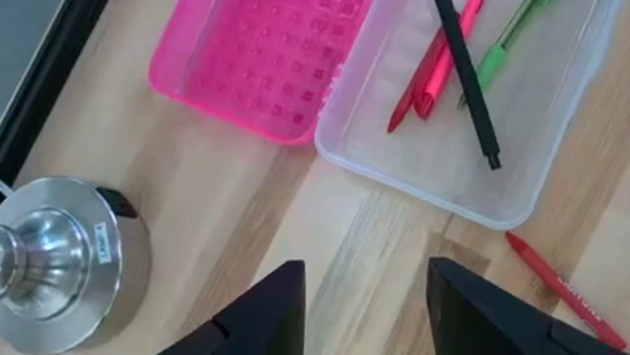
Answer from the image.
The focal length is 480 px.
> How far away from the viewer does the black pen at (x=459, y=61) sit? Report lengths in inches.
I'd estimate 11.8 in.
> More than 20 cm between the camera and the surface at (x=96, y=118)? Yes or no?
yes
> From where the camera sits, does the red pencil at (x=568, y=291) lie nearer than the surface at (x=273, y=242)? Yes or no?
yes
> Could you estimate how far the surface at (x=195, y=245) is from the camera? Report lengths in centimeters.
About 34.5 cm from the camera.
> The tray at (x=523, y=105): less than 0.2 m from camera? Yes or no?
no
